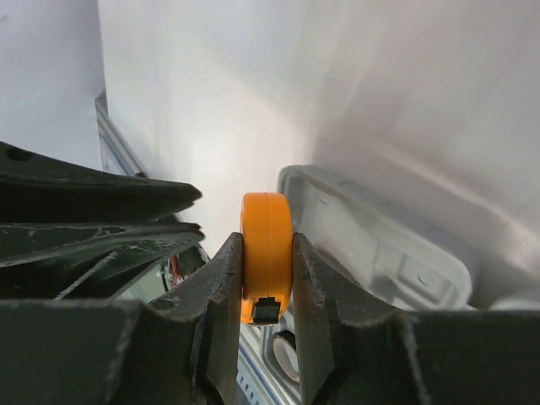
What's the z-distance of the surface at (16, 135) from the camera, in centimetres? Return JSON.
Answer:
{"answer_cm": 55.1}
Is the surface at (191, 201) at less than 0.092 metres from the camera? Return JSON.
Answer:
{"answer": false}
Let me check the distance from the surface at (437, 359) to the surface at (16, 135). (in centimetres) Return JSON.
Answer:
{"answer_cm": 69.9}
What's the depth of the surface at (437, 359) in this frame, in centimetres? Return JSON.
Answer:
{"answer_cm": 3.1}
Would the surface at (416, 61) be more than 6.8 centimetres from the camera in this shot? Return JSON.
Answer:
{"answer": true}
